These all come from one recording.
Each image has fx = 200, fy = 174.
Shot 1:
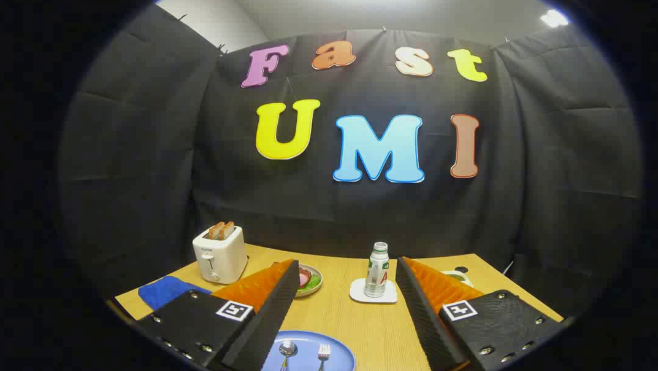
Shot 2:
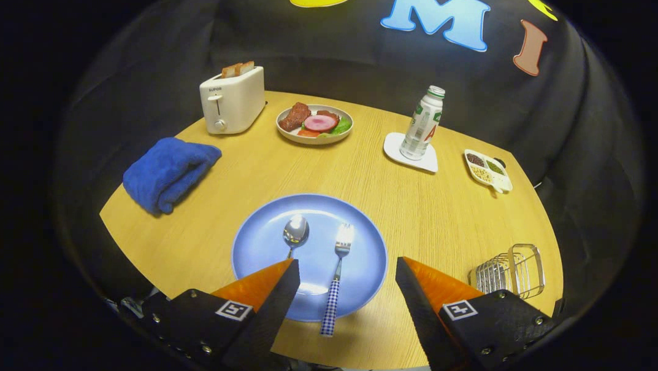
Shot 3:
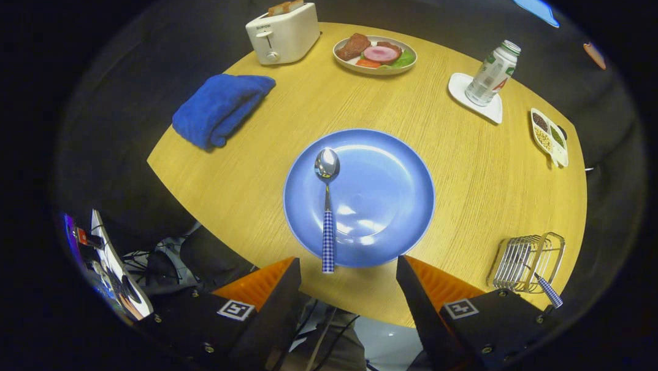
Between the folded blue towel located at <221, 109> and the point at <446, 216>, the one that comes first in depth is the point at <446, 216>.
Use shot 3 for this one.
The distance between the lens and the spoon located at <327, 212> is 272 mm.
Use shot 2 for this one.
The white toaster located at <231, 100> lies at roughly 408 mm from the camera.
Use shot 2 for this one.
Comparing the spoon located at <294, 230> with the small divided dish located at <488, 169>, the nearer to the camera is the spoon.
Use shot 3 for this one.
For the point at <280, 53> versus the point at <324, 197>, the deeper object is the point at <280, 53>.
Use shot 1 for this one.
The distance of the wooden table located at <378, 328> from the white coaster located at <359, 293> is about 168 mm.
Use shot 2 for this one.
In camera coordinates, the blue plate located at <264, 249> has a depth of 259 mm.
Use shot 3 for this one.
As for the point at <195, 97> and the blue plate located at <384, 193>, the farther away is the point at <195, 97>.
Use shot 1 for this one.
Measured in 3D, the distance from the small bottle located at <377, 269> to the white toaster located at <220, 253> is 451 mm.
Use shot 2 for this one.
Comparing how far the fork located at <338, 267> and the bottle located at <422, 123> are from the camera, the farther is the bottle.
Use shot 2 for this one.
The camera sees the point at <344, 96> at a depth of 676 mm.
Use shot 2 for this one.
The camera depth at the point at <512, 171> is 473 mm.
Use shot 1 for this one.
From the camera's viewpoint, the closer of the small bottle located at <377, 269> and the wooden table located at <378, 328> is the wooden table.
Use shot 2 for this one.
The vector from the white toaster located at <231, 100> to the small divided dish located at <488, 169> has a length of 705 mm.
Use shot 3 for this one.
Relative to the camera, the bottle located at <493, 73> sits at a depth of 214 mm.
